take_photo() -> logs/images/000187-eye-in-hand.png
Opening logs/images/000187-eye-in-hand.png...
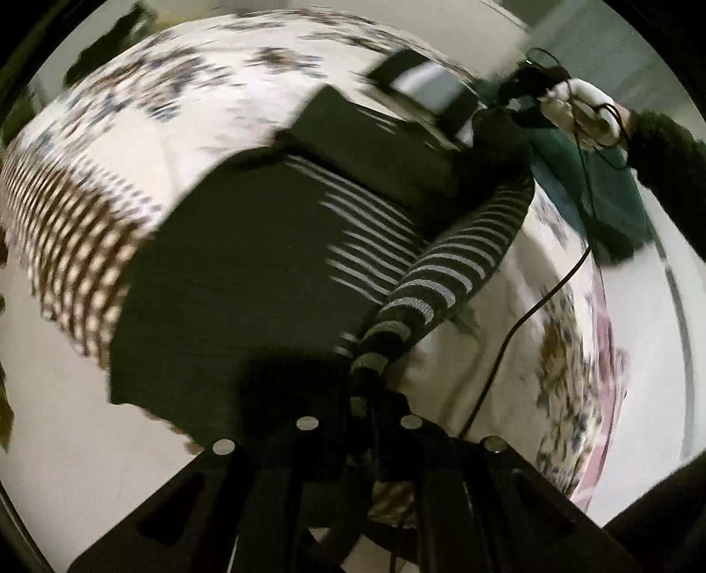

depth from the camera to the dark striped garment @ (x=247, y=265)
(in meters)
0.249
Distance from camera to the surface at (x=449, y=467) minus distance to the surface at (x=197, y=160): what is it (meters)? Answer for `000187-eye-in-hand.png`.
-0.206
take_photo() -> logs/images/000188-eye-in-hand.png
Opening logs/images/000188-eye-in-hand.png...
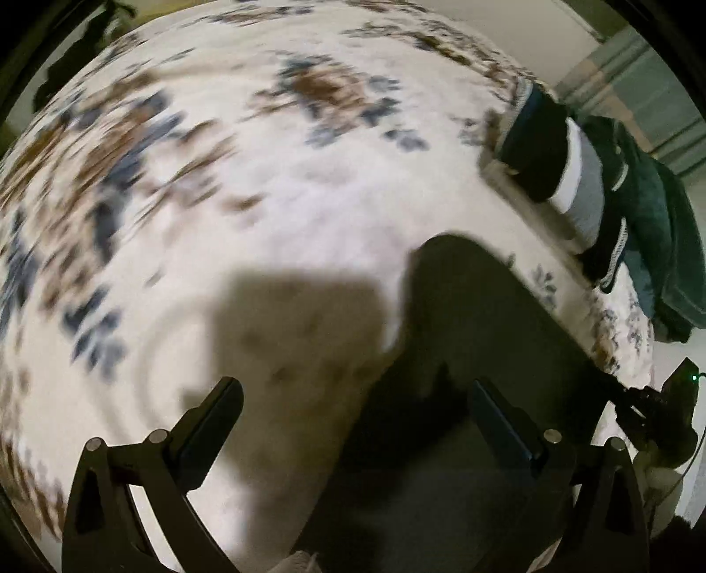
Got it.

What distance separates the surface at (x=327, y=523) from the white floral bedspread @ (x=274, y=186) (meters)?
0.242
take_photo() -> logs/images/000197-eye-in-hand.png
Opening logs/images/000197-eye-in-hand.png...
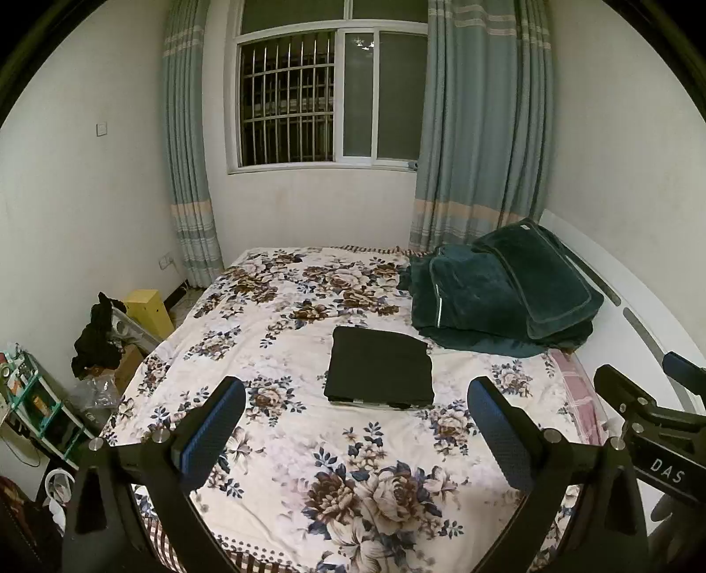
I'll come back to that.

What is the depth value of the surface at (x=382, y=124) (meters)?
1.489
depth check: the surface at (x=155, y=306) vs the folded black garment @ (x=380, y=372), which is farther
surface at (x=155, y=306)
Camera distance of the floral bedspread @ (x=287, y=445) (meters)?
0.626
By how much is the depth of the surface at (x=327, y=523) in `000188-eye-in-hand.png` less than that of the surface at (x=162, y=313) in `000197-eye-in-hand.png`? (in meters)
1.320
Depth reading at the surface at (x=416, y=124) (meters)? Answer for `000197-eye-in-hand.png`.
1.471
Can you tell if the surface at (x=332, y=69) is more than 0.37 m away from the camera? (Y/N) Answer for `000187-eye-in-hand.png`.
Y
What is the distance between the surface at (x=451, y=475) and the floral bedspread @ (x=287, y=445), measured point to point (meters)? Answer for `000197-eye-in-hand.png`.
0.449
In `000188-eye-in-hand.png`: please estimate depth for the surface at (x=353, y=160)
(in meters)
0.216
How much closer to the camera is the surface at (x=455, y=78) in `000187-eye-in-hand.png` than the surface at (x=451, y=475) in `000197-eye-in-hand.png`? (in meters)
0.098
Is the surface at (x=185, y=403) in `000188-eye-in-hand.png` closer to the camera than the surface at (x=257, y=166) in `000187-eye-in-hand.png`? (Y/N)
Y
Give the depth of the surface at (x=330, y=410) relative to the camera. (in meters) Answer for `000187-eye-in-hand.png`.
0.095
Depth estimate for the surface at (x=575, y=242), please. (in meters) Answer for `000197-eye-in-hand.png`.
1.052
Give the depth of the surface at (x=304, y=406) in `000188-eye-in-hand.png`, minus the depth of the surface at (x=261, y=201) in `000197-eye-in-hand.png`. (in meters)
-1.603
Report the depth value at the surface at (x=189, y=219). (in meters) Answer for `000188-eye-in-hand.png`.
0.160
